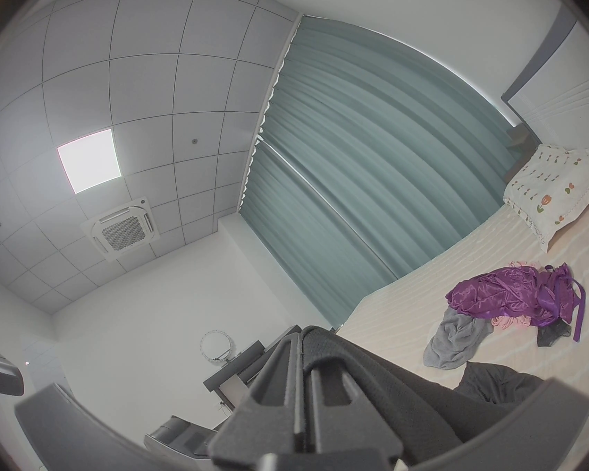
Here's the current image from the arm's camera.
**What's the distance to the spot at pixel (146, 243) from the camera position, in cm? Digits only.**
234.3

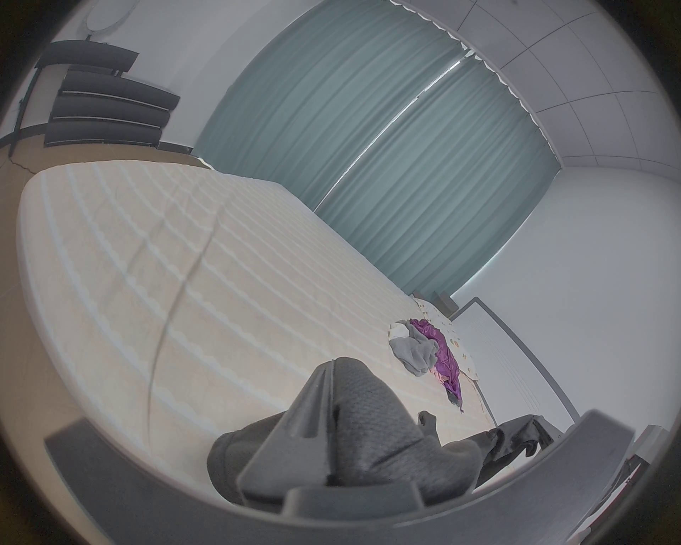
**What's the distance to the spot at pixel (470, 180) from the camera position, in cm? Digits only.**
140.0

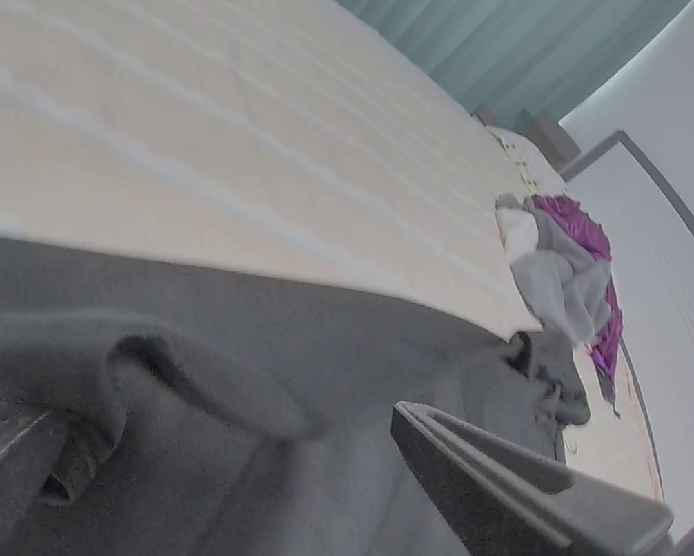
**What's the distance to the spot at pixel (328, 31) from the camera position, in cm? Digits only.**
56.9

